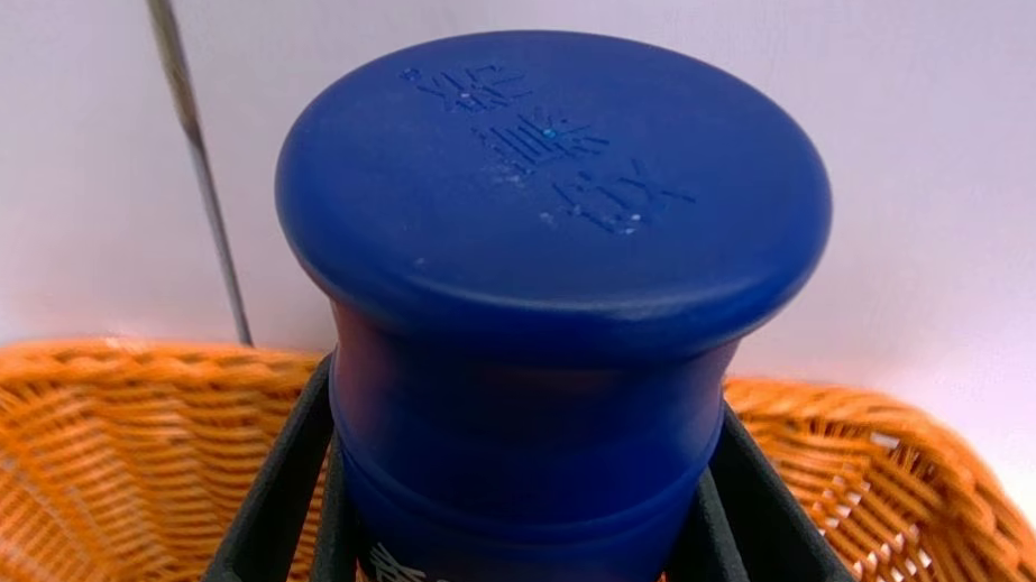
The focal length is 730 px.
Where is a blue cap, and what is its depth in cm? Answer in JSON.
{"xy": [551, 194], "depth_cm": 6.4}
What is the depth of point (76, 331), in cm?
22.0
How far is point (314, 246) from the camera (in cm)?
6.4
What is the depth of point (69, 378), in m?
0.21
